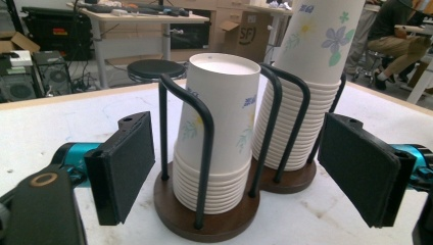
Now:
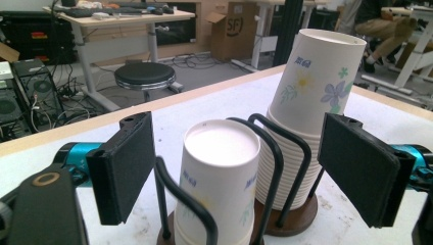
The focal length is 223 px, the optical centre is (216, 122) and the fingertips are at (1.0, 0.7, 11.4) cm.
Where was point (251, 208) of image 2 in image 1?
[248, 139]
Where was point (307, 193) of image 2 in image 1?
[306, 158]
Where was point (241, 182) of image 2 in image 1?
[240, 96]
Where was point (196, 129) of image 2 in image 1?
[201, 59]
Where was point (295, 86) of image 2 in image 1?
[298, 33]
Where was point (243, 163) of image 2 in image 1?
[243, 74]
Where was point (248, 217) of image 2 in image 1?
[246, 146]
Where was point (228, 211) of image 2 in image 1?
[226, 127]
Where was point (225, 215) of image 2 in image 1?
[222, 131]
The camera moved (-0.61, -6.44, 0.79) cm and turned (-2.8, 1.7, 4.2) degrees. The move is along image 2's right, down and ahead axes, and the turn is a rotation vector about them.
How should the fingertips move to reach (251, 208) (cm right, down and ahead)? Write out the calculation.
In image 1: (248, 139)
Lens distortion: small
Without the rotation = (248, 139) rotated by (2.8, -1.7, -4.2) degrees = (242, 126)
Shift in y = 126 - 208 = -82 px
Pixels from centre = 126 - 122 = 4 px
Depth = (focal length × move down - pixels from centre × move ahead) / shift = (223 × (-6.44) - 4 × 0.79) / (-82) = (-1436.12 - 3.16) / (-82) = -1439.28 / (-82) = 17.6 cm
Right of the camera = (x - centre x) × depth / focal length = (251 - 216) × 17.6 / 223 = 2.8 cm
Down from the camera = (y - centre y) × depth / focal length = (208 - 122) × 17.6 / 223 = 6.8 cm
From the fingertips = (right, down, depth) - fingertips = (2.8, 6.8, 17.6) - (1.0, 0.7, 11.4) = (1.8, 6.1, 6.2) cm
Between the fingers? no
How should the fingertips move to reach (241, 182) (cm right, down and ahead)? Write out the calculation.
In image 1: (240, 96)
Lens distortion: small
Without the rotation = (240, 96) rotated by (2.8, -1.7, -4.2) degrees = (231, 84)
Shift in y = 84 - 182 = -98 px
Pixels from centre = 84 - 122 = -38 px
Depth = (focal length × move down - pixels from centre × move ahead) / shift = (223 × (-6.44) - (-38) × 0.79) / (-98) = (-1436.12 - (-30.02)) / (-98) = -1406.1 / (-98) = 14.3 cm
Right of the camera = (x - centre x) × depth / focal length = (241 - 216) × 14.3 / 223 = 1.6 cm
Down from the camera = (y - centre y) × depth / focal length = (182 - 122) × 14.3 / 223 = 3.8 cm
From the fingertips = (right, down, depth) - fingertips = (1.6, 3.8, 14.3) - (1.0, 0.7, 11.4) = (0.6, 3.1, 2.9) cm
Between the fingers? no
